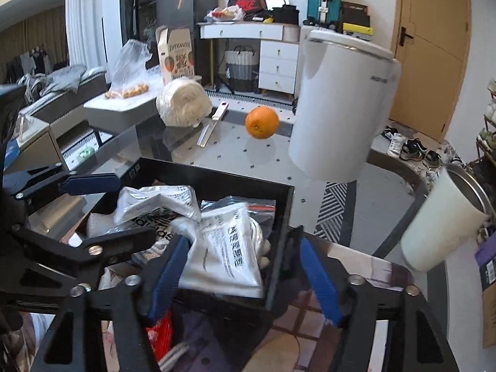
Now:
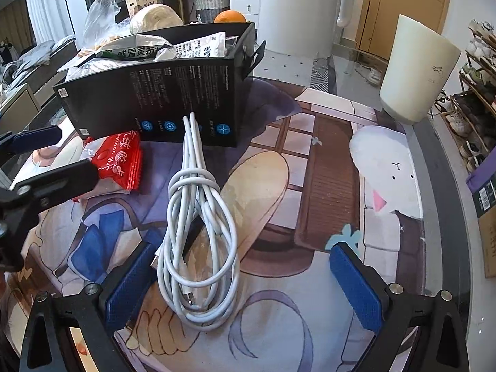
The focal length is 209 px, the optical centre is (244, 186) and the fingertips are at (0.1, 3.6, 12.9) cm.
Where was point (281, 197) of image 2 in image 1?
out of view
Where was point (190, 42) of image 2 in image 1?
[213, 215]
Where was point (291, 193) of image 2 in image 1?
out of view
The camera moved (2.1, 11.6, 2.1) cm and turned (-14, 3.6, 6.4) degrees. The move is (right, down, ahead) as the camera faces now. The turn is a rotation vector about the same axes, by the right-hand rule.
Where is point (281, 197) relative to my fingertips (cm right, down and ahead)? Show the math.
Match in image 1: out of view, so can't triangulate
Depth by eye: about 13.7 cm
Right of the camera = (x - centre x) * depth / focal length = (281 - 244) * 13.7 / 209 = 2.4 cm
Down from the camera = (y - centre y) * depth / focal length = (197 - 186) * 13.7 / 209 = 0.7 cm
From the fingertips = (right, down, depth) - fingertips = (2.4, 0.7, 13.7) - (0.1, 3.6, 12.9) = (2.3, -2.9, 0.8) cm
Between the fingers? no
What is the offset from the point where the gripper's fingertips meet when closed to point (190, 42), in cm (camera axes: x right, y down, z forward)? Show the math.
Match in image 1: (213, 215)
Lens distortion: too large to triangulate
Depth by eye: about 15.3 cm
Right of the camera: about -5.0 cm
Down from the camera: about -13.2 cm
From the fingertips = (right, down, depth) - fingertips = (-5.0, -13.2, 15.3) - (0.1, 3.6, 12.9) = (-5.1, -16.8, 2.4) cm
Between the fingers? no
